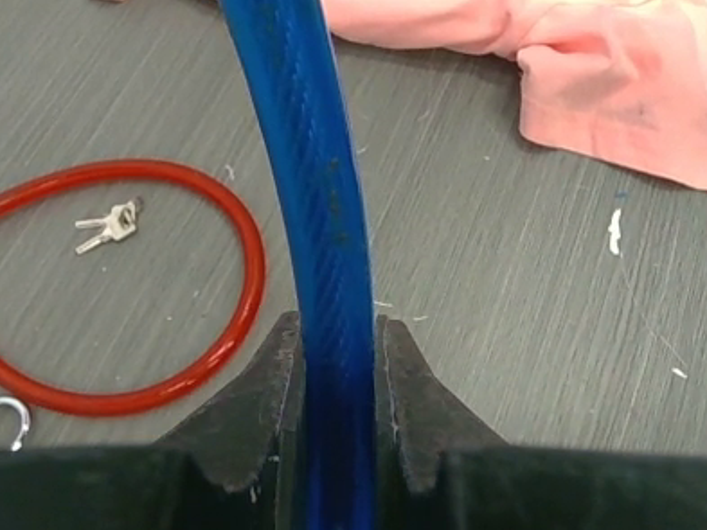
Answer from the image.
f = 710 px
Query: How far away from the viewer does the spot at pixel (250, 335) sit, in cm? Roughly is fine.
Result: ~42 cm
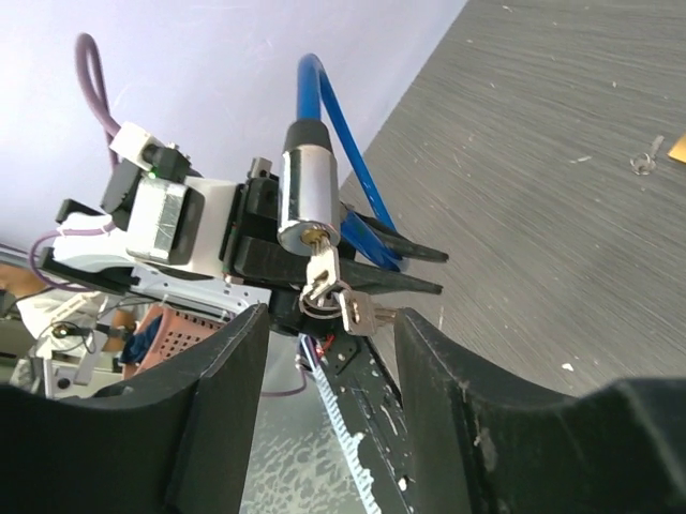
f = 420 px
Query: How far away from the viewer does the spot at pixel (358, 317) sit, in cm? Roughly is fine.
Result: ~16 cm
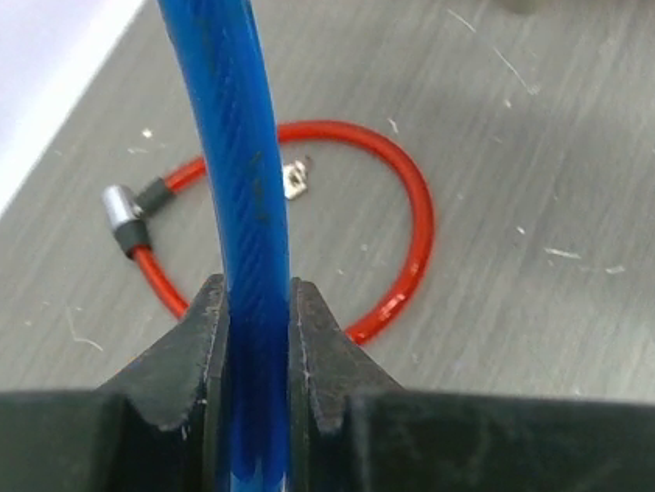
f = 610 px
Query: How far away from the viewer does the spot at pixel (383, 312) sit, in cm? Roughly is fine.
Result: ~36 cm
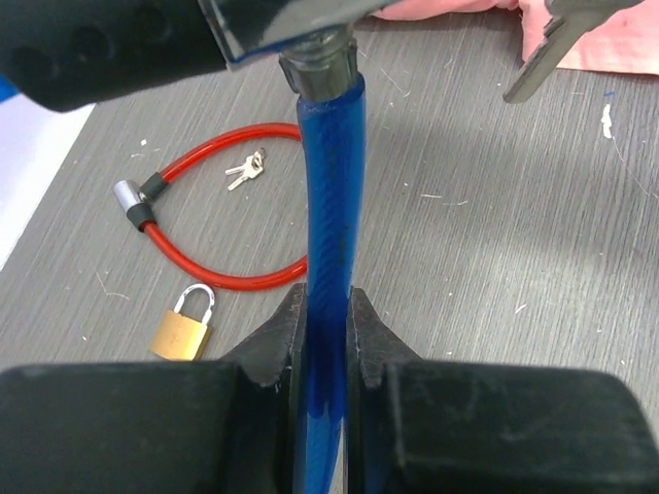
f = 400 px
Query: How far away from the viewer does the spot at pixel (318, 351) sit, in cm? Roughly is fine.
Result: ~11 cm
